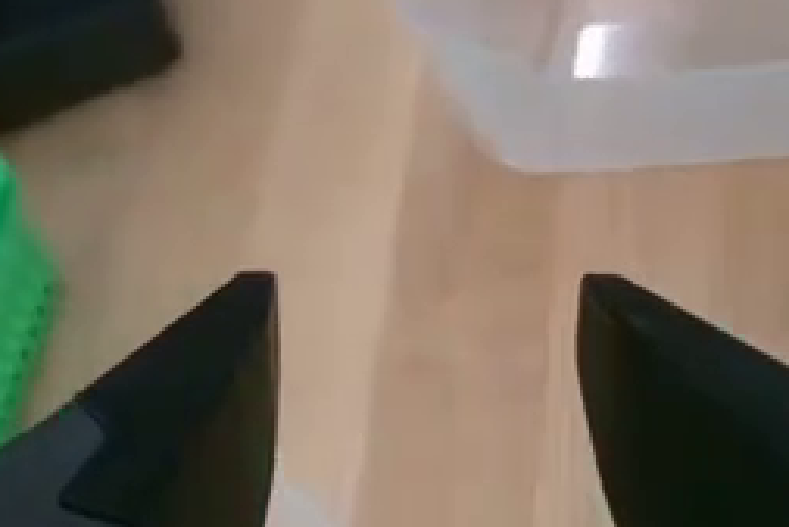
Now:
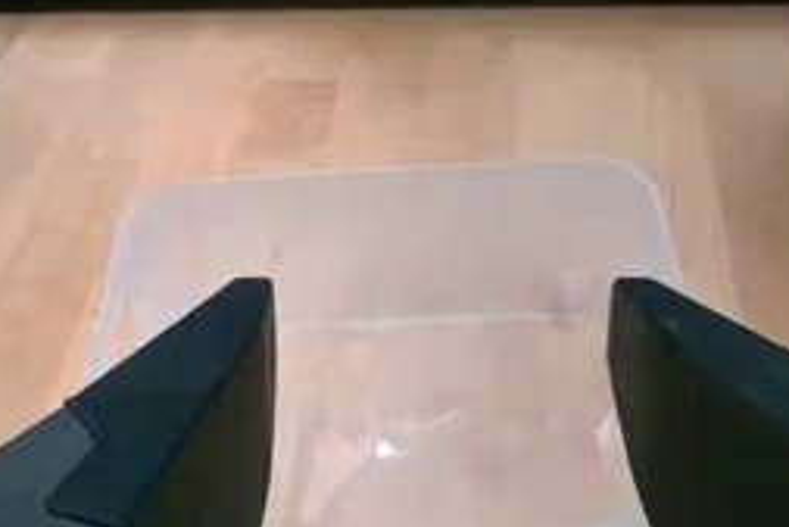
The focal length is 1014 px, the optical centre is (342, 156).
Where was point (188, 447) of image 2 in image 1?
on the gripper
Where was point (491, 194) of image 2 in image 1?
out of view
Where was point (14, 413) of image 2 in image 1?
out of view
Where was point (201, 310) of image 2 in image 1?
on the gripper
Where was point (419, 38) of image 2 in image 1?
out of view
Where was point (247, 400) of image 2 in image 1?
on the gripper
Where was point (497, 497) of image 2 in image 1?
out of view
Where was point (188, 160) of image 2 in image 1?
out of view
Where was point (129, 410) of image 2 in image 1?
on the gripper
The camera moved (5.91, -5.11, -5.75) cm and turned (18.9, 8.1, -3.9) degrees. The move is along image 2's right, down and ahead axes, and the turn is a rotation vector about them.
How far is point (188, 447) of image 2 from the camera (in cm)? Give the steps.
Match in image 1: it moves with the camera, so can't triangulate
Estimated depth ≈ 7.3 cm
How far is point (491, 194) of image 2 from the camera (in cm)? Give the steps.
Match in image 1: out of view, so can't triangulate
Estimated depth ≈ 38.5 cm
